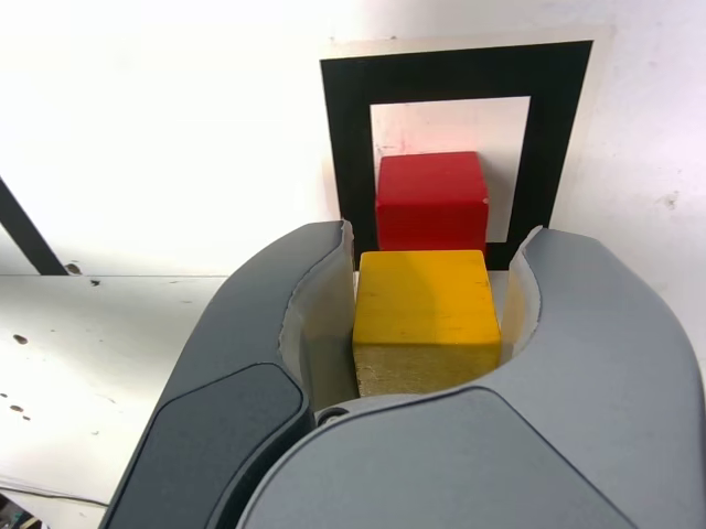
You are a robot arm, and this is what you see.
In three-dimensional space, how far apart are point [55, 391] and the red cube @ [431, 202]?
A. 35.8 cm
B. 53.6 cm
A
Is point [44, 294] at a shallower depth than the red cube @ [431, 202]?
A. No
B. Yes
A
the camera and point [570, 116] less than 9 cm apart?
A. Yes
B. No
B
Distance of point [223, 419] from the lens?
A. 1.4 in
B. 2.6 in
B
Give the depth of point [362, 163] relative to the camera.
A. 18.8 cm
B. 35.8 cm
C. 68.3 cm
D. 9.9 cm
A
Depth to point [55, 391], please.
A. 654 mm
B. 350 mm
B
